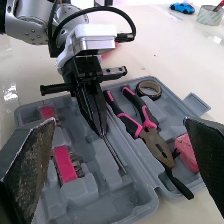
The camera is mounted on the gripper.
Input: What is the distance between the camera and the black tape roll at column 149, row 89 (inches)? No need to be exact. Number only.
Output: 13
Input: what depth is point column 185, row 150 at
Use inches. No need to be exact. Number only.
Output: 9
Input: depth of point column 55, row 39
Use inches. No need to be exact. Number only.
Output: 10
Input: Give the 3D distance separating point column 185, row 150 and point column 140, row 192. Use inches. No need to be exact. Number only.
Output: 3
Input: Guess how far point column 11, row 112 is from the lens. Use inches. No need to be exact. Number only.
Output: 11
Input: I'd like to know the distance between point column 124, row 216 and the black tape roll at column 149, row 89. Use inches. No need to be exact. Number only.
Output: 8
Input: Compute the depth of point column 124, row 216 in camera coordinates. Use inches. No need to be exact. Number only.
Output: 7
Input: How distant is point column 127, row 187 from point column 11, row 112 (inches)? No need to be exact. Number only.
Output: 8
